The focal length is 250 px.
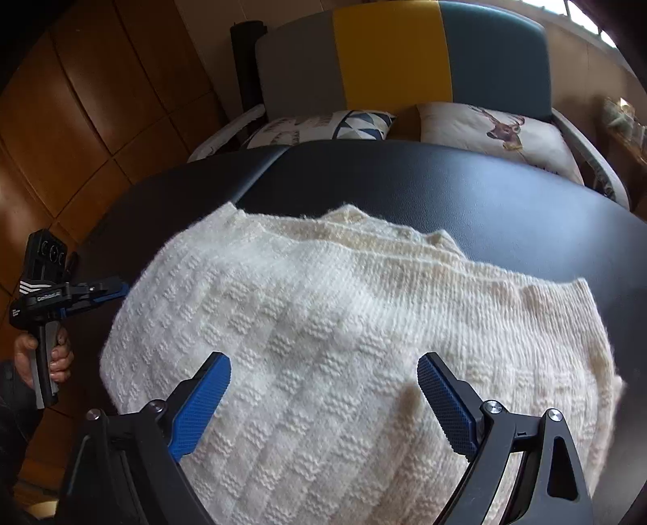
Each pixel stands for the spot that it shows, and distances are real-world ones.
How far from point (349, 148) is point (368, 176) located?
103 millimetres

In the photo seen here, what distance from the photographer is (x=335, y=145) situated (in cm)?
40.6

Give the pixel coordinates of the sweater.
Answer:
(323, 330)

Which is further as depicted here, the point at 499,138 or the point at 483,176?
the point at 499,138

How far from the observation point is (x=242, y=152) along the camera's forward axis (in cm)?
50.6

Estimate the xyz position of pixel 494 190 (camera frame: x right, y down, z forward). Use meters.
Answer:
(0.231, -0.124, 0.256)

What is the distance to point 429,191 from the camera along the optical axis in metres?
0.282

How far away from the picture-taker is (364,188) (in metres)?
0.315

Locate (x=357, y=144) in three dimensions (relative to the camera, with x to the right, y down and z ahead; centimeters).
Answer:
(6.3, -24.5, 38.8)

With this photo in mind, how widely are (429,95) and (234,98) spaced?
113.7 cm

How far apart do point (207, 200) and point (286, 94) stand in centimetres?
70.9

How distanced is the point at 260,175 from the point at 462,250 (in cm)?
35.8

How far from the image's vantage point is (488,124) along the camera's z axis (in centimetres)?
44.8

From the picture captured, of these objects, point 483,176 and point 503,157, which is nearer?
point 483,176

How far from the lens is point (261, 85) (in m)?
0.785

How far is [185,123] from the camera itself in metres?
1.002

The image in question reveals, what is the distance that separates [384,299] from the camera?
19.0 cm
